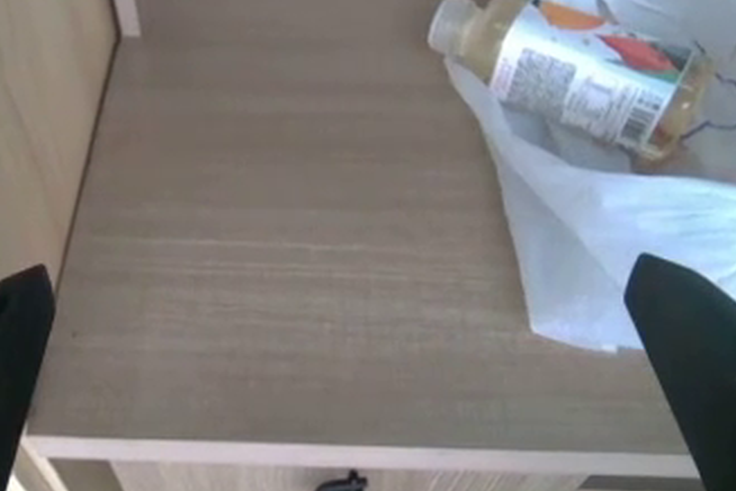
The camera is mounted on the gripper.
How long is the bottle at its longest point?
17.3 cm
Quick one: depth of the bottle?
44.5 cm
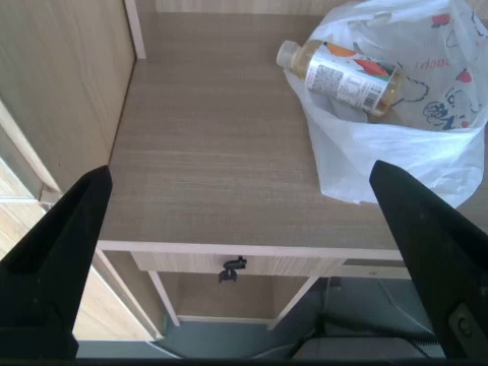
Quick one: depth of the bottle?
44.2 cm
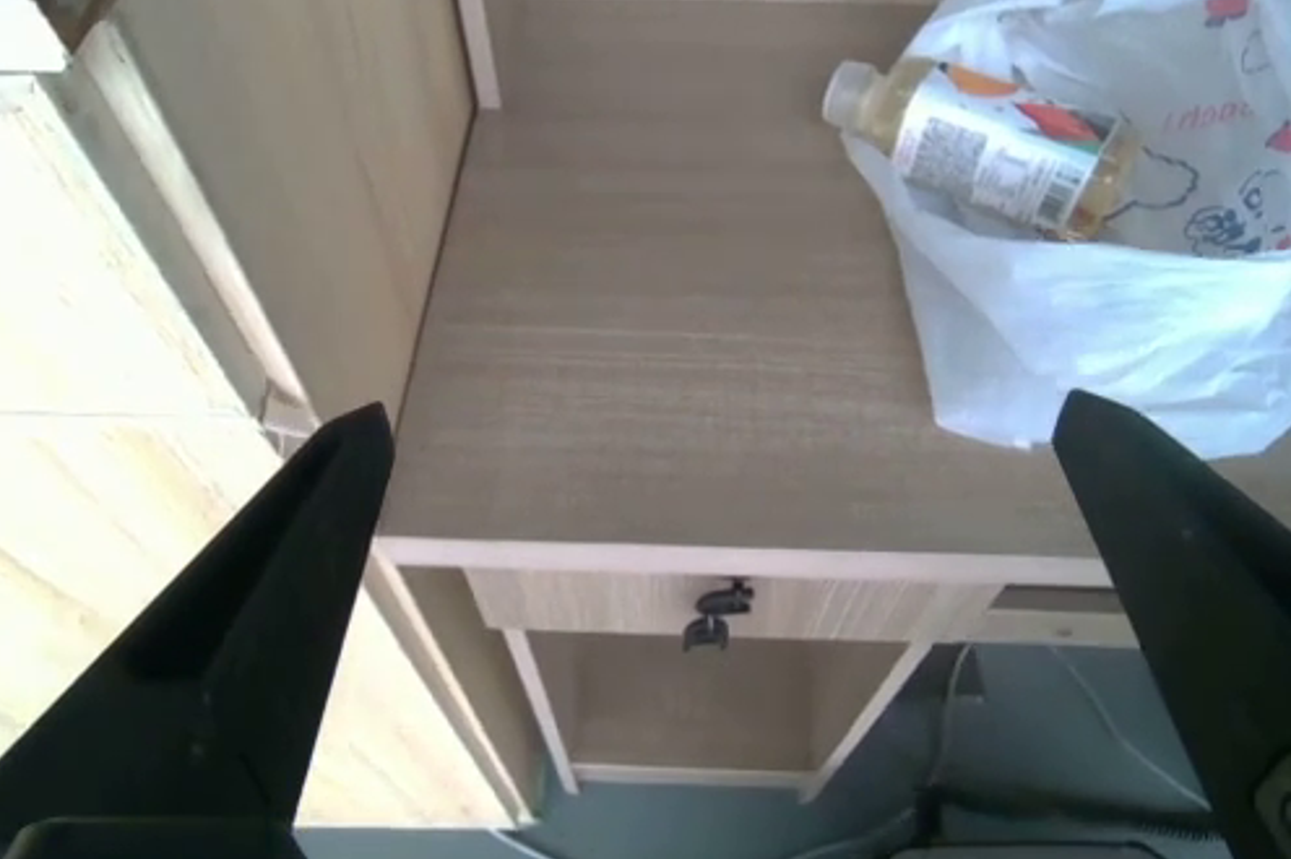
Quick one: depth of the bag?
33.4 cm
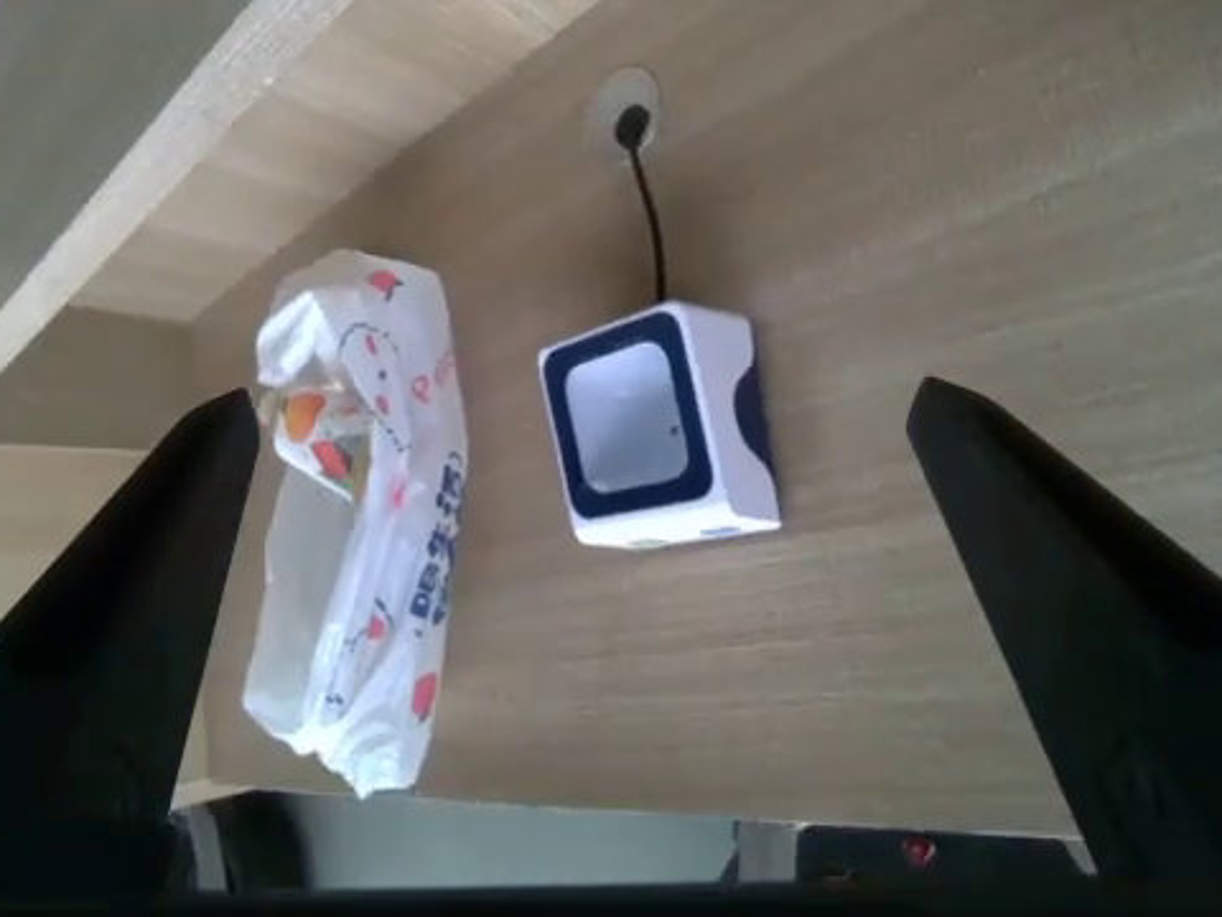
Quick one: depth of the white translucent plastic shopping bag?
48.8 cm
